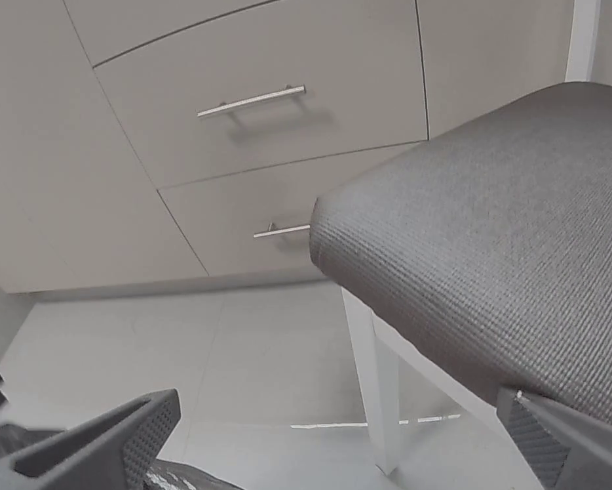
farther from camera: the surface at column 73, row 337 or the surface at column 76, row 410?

My answer is the surface at column 73, row 337.

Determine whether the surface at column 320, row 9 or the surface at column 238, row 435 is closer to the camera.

That would be the surface at column 320, row 9.

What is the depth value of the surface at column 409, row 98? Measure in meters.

Roughly 0.412 m from the viewpoint.

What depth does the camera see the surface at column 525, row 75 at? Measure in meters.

About 0.365 m.

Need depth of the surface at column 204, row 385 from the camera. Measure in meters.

I'd say 0.649 m.

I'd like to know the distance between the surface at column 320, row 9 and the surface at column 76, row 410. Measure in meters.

0.912 m or so.

